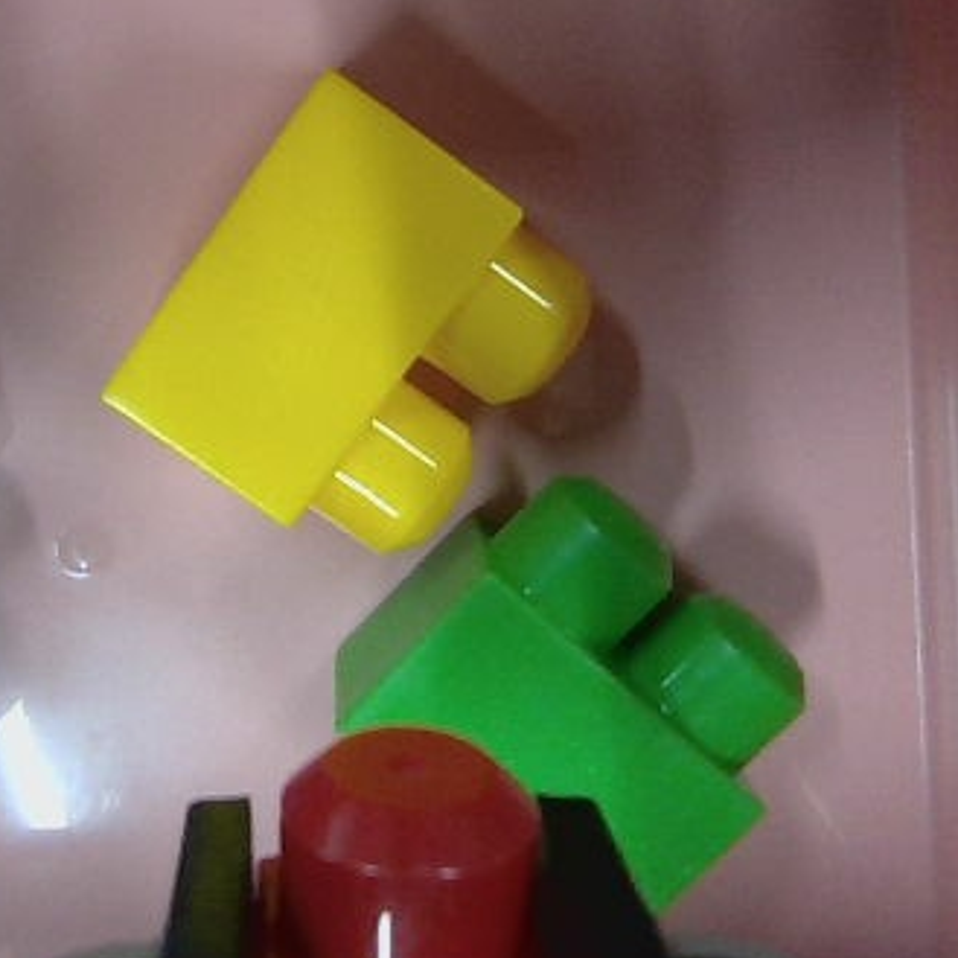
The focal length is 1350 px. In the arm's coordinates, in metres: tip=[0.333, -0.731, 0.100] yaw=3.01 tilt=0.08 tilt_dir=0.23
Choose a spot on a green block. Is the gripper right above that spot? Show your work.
Green block: pixel (644, 729)
Where the gripper would land: (391, 880)
Offset right in the image ≈ 0.041 m
Offset up in the image ≈ -0.006 m (as if seen from straight overhead; perspective puts the point's pixel above the landing spot)
Image right, in the arm's axes = (cos(yaw), sin(yaw)) = (cos(3.01), sin(3.01)) = (-0.991, 0.131)
Image up, in the arm's axes = (-sin(yaw), cos(yaw)) = (-0.131, -0.991)
Move = offset right × image right + offset up × image up = 0.041 × (-0.991, 0.131) + (-0.006) × (-0.131, -0.991) = (-0.040, 0.011) m
New position = tip + move = (0.333, -0.731) + (-0.040, 0.011) = (0.293, -0.720) m
Distance to move = √((-0.040)² + 0.011²) = 0.041 m
Lined up (within 0.02 m)? 0.041 ≥ 0.02, so no
